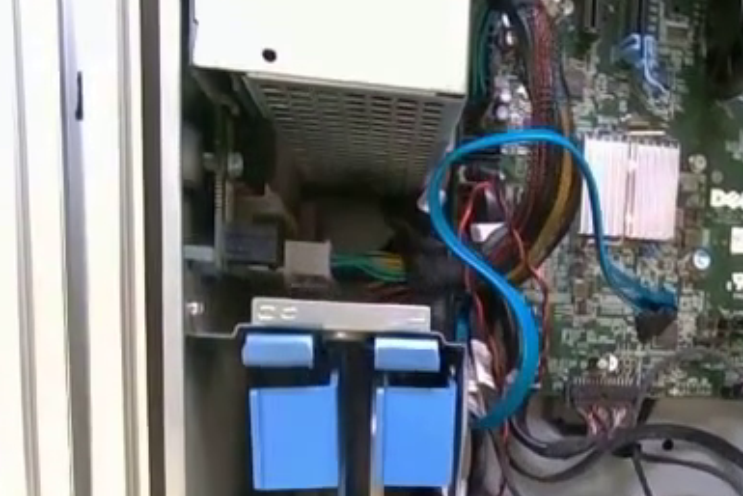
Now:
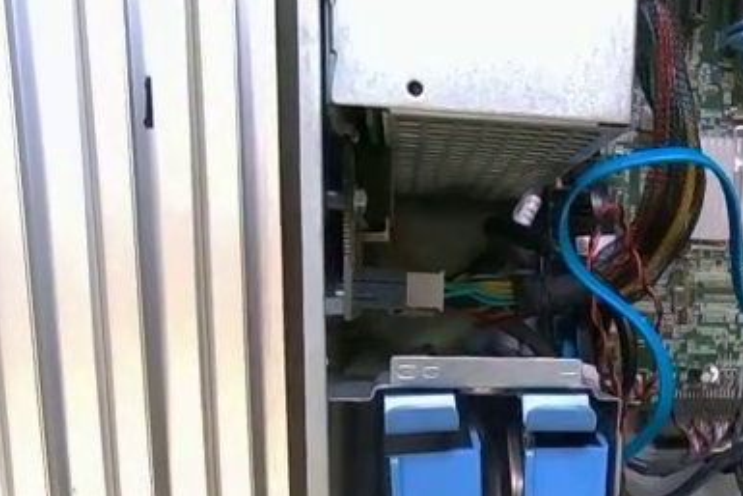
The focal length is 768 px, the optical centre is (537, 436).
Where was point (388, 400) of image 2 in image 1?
[249, 338]
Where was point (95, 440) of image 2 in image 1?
[15, 410]
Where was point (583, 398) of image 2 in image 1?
[433, 343]
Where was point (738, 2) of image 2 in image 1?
[630, 19]
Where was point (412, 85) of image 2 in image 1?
[266, 53]
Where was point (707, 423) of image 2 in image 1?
[605, 409]
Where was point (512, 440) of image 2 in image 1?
[374, 386]
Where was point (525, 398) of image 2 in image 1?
[378, 341]
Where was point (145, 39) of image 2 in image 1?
[76, 36]
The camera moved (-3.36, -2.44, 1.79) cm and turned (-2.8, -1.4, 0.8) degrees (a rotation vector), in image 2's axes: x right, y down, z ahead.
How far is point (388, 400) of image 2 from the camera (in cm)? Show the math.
In image 1: (249, 338)
Lens distortion: small
With the camera's turn undone = (249, 338) rotated by (2.8, 1.4, -0.8) degrees = (267, 305)
Parallax in x = 267 − 388 = -121 px
Pixels from centre = 267 − 537 = -270 px
Depth = (focal length × move right − pixels from centre × move ahead) / parallax = (768 × (-3.36) − (-270) × 1.79) / (-121) = (-2580.48 − (-483.3)) / (-121) = -2097.18 / (-121) = 17.3 cm
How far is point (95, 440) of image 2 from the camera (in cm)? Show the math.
In image 1: (15, 410)
Lens distortion: too large to triangulate
Estimated depth ≈ 29.8 cm
